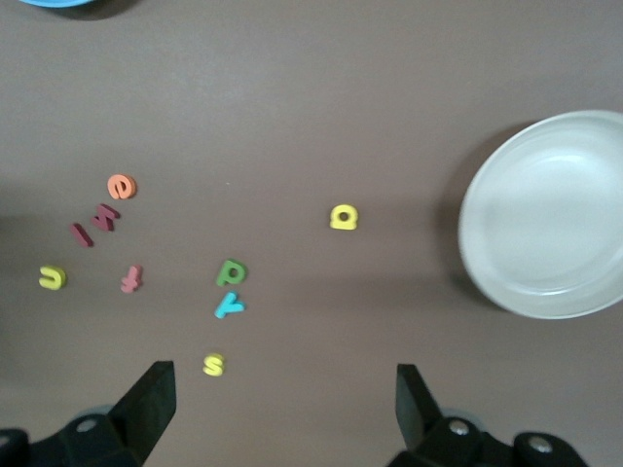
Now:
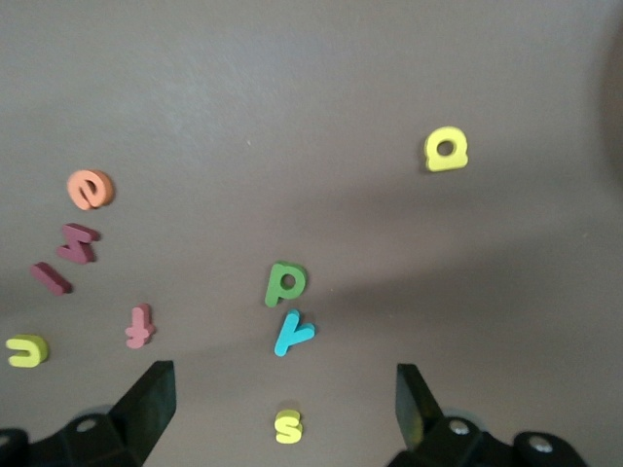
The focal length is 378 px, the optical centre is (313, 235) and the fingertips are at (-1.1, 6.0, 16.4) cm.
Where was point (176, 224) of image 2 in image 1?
[170, 220]
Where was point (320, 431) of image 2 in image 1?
[235, 372]
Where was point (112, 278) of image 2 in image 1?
[121, 244]
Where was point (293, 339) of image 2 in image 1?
[228, 309]
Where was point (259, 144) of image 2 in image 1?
[233, 185]
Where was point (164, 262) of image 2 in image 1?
[157, 242]
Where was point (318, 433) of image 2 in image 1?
[234, 373]
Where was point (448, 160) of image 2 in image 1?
[344, 223]
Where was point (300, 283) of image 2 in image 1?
[240, 275]
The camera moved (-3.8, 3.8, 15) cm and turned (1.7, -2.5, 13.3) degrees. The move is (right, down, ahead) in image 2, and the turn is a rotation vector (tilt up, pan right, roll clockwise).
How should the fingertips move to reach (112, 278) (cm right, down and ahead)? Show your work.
Match in image 1: (121, 244)
Lens distortion: small
Without the rotation = (121, 244) rotated by (-1.7, 2.5, -13.3) degrees = (149, 296)
Parallax in x = 149 − 112 = 37 px
Pixels from centre = 149 − 313 = -164 px
Depth = (focal length × move right − pixels from centre × move ahead) / parallax = (378 × (-3.8) − (-164) × 15) / 37 = (-1436.4 − (-2460)) / 37 = 1023.6 / 37 = 27.7 cm
Right of the camera ≈ -15.0 cm
Down from the camera ≈ 3.2 cm
Offset = (right, down, depth) − fingertips = (-15.0, 3.2, 27.7) − (-1.1, 6.0, 16.4) = (-13.9, -2.8, 11.3) cm
Would closing now pinch that exact spot? no
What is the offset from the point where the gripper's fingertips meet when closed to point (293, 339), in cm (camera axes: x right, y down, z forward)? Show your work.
Match in image 1: (228, 309)
Lens distortion: small
Without the rotation = (228, 309) rotated by (-1.7, 2.5, -13.3) degrees = (265, 336)
Parallax in x = 265 − 293 = -28 px
Pixels from centre = 265 − 313 = -48 px
Depth = (focal length × move right − pixels from centre × move ahead) / parallax = (378 × (-3.8) − (-48) × 15) / (-28) = (-1436.4 − (-720)) / (-28) = -716.4 / (-28) = 25.6 cm
Right of the camera = (x − centre x) × depth / focal length = (293 − 313) × 25.6 / 378 = -1.4 cm
Down from the camera = (y − centre y) × depth / focal length = (339 − 235) × 25.6 / 378 = 7.0 cm
Offset = (right, down, depth) − fingertips = (-1.4, 7.0, 25.6) − (-1.1, 6.0, 16.4) = (-0.3, 1.0, 9.2) cm
Would closing now pinch that exact spot? no
